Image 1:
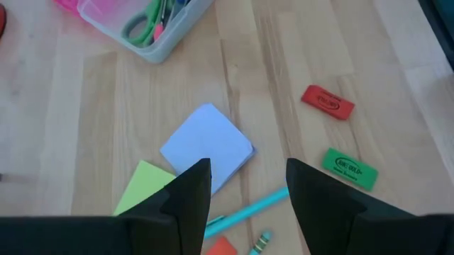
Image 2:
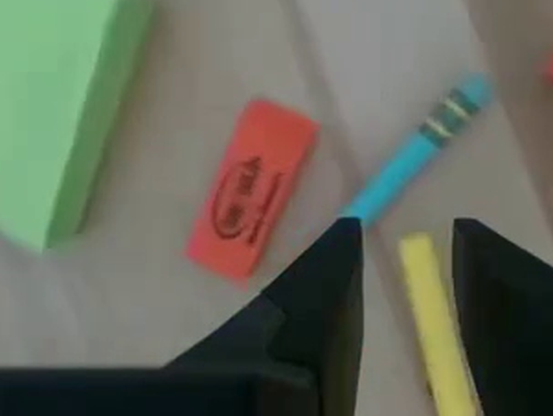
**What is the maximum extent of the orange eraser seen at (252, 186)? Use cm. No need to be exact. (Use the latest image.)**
5

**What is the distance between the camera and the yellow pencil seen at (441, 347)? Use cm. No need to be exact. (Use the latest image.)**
16

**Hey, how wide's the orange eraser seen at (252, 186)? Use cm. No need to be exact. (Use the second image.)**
2

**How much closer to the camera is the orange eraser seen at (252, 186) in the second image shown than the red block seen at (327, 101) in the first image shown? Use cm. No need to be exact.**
7

